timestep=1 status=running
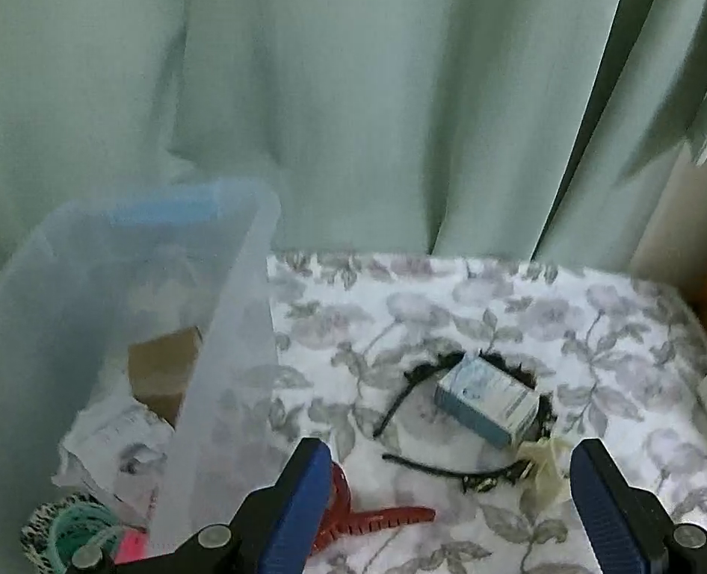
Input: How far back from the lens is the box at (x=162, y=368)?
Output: Its depth is about 11.9 inches.
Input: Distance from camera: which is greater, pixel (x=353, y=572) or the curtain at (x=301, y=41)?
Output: Probably the curtain at (x=301, y=41).
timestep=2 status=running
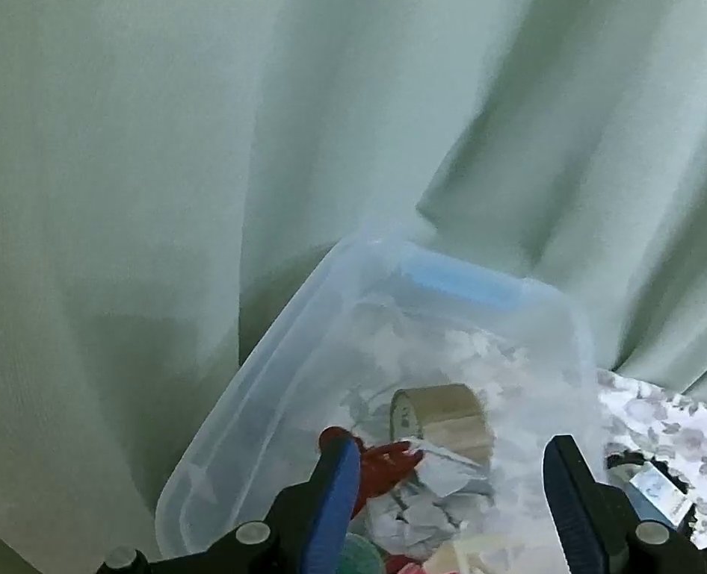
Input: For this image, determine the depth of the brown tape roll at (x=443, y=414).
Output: It's about 13.4 inches away.
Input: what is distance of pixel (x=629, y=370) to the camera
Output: Estimated at 18.7 inches.
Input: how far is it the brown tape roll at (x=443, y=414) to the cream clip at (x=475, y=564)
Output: I get 5.5 inches.
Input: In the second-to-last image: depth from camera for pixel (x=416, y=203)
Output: It's roughly 17.8 inches from the lens.
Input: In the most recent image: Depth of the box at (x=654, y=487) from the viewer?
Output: It's about 13.4 inches away.
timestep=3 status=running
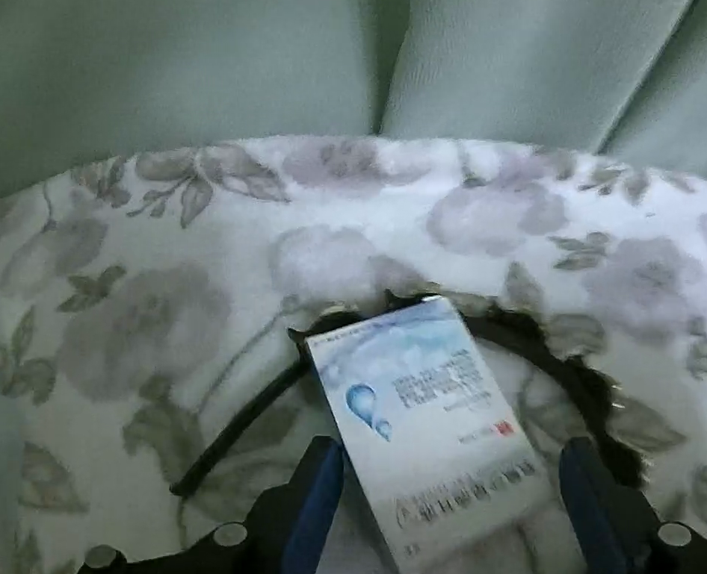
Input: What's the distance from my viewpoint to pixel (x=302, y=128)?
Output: About 8.1 inches.
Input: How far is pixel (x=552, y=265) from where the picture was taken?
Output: I'd estimate 6.9 inches.
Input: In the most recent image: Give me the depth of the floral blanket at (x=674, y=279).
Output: The floral blanket at (x=674, y=279) sits about 6.7 inches away.
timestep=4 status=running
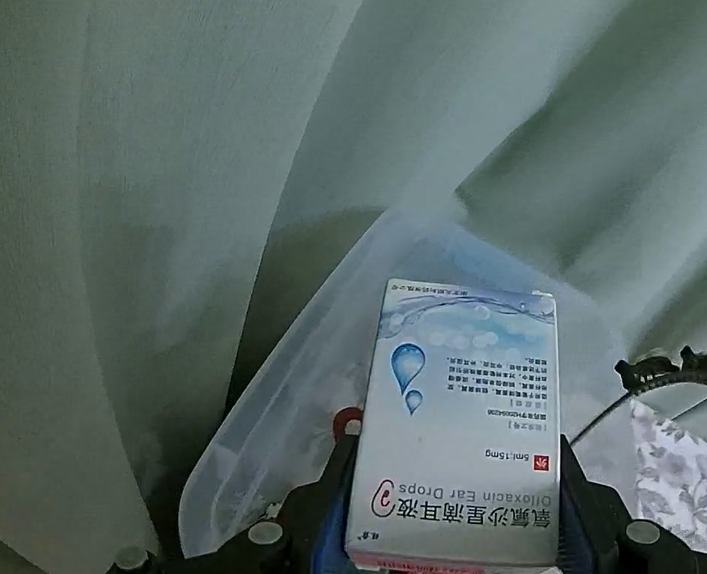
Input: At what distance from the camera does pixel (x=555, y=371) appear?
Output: Pixel (x=555, y=371) sits about 4.1 inches away.
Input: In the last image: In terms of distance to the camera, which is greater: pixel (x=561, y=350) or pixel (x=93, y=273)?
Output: Pixel (x=561, y=350) is the farther one.
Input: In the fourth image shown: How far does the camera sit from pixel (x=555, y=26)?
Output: That's 11.5 inches.
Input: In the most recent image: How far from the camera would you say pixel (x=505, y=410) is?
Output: The camera is 3.9 inches from pixel (x=505, y=410).
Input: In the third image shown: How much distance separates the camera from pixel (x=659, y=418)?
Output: About 5.2 inches from the camera.
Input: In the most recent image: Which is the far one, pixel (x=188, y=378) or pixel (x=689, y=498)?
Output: My answer is pixel (x=689, y=498).
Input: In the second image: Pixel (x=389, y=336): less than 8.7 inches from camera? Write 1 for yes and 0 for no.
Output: 0
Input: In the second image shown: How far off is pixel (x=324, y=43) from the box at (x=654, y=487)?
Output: Estimated: 19.6 inches.
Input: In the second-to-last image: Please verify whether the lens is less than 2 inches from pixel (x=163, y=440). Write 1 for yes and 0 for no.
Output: 0
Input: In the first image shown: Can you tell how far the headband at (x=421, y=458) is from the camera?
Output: 12.7 inches from the camera.
